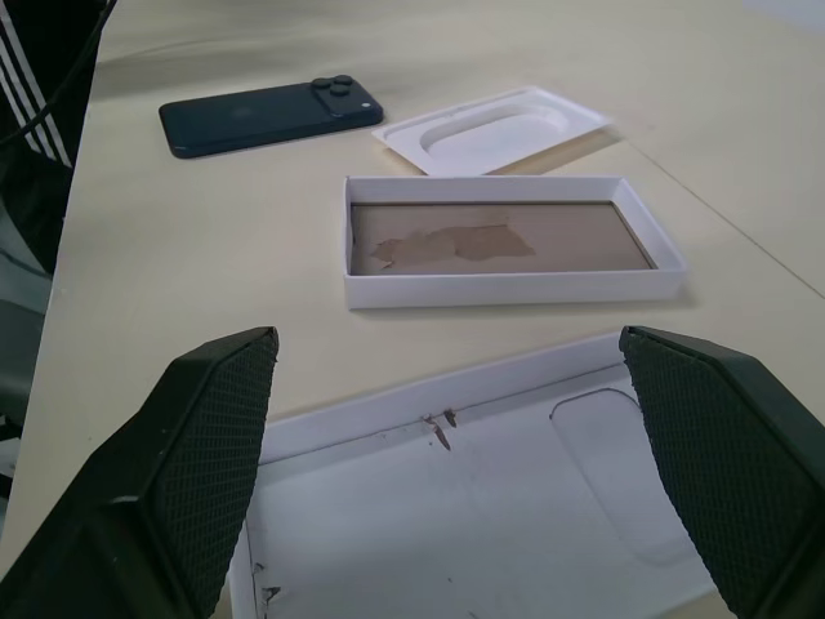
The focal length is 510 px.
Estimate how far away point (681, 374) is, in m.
0.081
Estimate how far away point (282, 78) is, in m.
0.451
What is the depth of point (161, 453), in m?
0.059
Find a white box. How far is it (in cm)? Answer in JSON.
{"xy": [504, 245], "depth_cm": 28.3}
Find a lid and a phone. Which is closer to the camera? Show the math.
Lid: pixel (517, 491), depth: about 18.4 cm
Phone: pixel (271, 114), depth: about 38.0 cm
Compare the depths: 18.4 < 38.0
Closer: lid
